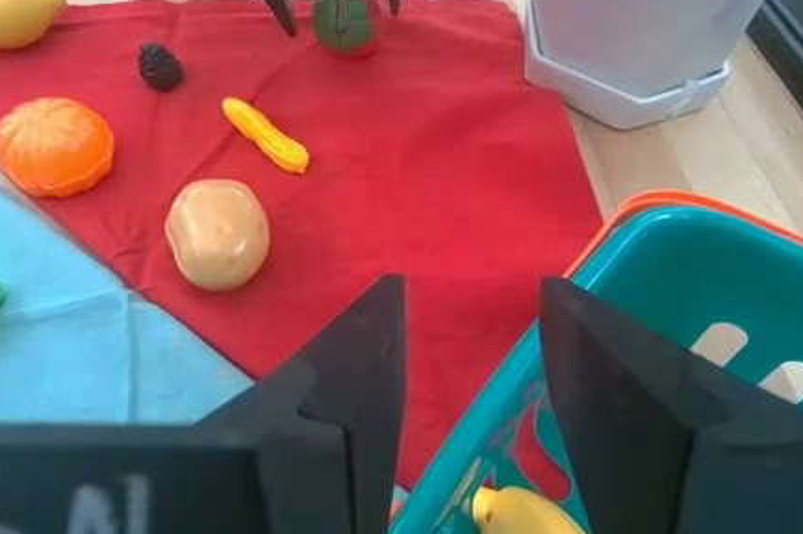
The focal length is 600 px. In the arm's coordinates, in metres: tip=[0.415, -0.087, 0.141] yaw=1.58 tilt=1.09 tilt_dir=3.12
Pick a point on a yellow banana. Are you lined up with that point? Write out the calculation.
Yellow banana: pixel (523, 523)
Going straight down, the gripper lands at: (439, 422)
Gap right in the image ≈ 0.035 m
Gap up in the image ≈ -0.003 m
Image right, in the arm's axes = (cos(yaw), sin(yaw)) = (cos(1.58), sin(1.58)) = (-0.009, 1.000)
Image up, in the arm's axes = (-sin(yaw), cos(yaw)) = (-1.000, -0.009)
Move = gap right × image right + gap up × image up = 0.035 × (-0.009, 1.000) + (-0.003) × (-1.000, -0.009) = (0.003, 0.035) m
Target = tip + move = (0.415, -0.087) + (0.003, 0.035) = (0.418, -0.052) m
Length of the move = √(0.003² + 0.035²) = 0.035 m
Lined up (within 0.02 m)? 0.035 ≥ 0.02, so no
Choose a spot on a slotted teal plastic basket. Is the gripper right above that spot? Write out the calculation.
Slotted teal plastic basket: pixel (720, 284)
Going straight down, the gripper lands at: (439, 422)
Gap right in the image ≈ 0.106 m
Gap up in the image ≈ 0.065 m
Image right, in the arm's axes = (cos(yaw), sin(yaw)) = (cos(1.58), sin(1.58)) = (-0.009, 1.000)
Image up, in the arm's axes = (-sin(yaw), cos(yaw)) = (-1.000, -0.009)
Move = gap right × image right + gap up × image up = 0.106 × (-0.009, 1.000) + 0.065 × (-1.000, -0.009) = (-0.066, 0.105) m
Target = tip + move = (0.415, -0.087) + (-0.066, 0.105) = (0.349, 0.018) m
Length of the move = √((-0.066)² + 0.105²) = 0.124 m
Lined up (within 0.02 m)? 0.124 ≥ 0.02, so no
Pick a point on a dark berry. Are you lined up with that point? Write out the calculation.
Dark berry: pixel (160, 69)
Going straight down, the gripper lands at: (439, 422)
Gap right in the image ≈ -0.146 m
Gap up in the image ≈ 0.231 m
Image right, in the arm's axes = (cos(yaw), sin(yaw)) = (cos(1.58), sin(1.58)) = (-0.009, 1.000)
Image up, in the arm's axes = (-sin(yaw), cos(yaw)) = (-1.000, -0.009)
Move = gap right × image right + gap up × image up = -0.146 × (-0.009, 1.000) + 0.231 × (-1.000, -0.009) = (-0.230, -0.148) m
Target = tip + move = (0.415, -0.087) + (-0.230, -0.148) = (0.185, -0.235) m
Length of the move = √((-0.230)² + (-0.148)²) = 0.274 m
Lined up (within 0.02 m)? 0.274 ≥ 0.02, so no
